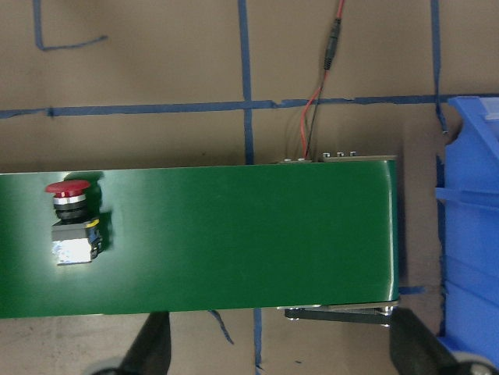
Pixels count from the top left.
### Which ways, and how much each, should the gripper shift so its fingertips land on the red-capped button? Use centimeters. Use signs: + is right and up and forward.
(-18.8, 3.5, 20.0)

